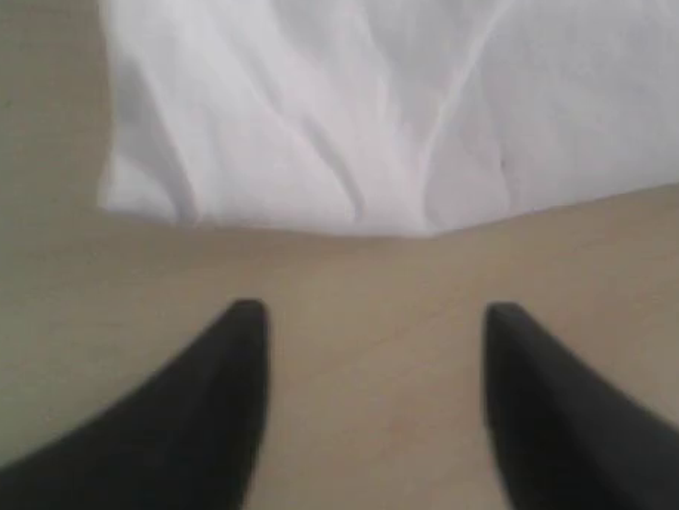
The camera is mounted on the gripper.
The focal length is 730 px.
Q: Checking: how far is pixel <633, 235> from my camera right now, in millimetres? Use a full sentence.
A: By my estimate, pixel <633, 235> is 214 millimetres from the camera.
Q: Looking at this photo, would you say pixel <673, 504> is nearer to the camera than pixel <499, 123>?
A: yes
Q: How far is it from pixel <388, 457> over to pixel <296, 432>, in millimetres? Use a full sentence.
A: A straight line from pixel <388, 457> to pixel <296, 432> would be 26 millimetres long.
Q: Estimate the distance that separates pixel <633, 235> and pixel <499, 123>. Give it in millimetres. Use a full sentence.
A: Pixel <633, 235> and pixel <499, 123> sit about 60 millimetres from each other.
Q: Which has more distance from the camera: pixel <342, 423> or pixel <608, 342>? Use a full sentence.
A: Of pixel <608, 342> and pixel <342, 423>, the more remote from the camera is pixel <608, 342>.
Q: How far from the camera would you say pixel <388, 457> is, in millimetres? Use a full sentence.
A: The z-distance from the camera to pixel <388, 457> is 183 millimetres.
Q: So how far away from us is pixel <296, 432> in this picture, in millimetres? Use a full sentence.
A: The distance from the camera to pixel <296, 432> is 172 millimetres.
